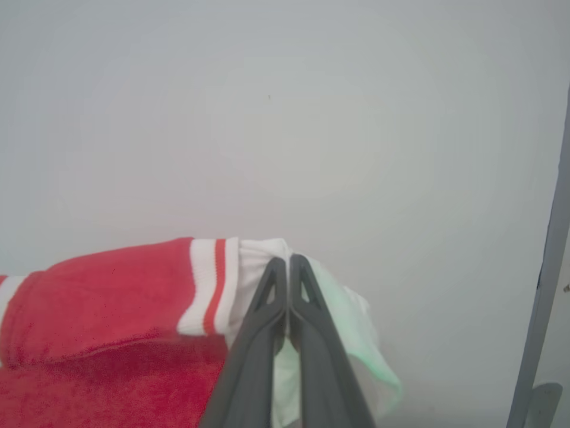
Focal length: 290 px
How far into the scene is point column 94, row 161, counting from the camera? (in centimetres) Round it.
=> 30
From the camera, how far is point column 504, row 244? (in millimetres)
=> 289
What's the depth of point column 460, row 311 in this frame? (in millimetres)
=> 321
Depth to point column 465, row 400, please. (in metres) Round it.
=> 0.37
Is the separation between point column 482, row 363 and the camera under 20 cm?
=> nope
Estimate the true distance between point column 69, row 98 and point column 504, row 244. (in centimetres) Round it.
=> 45
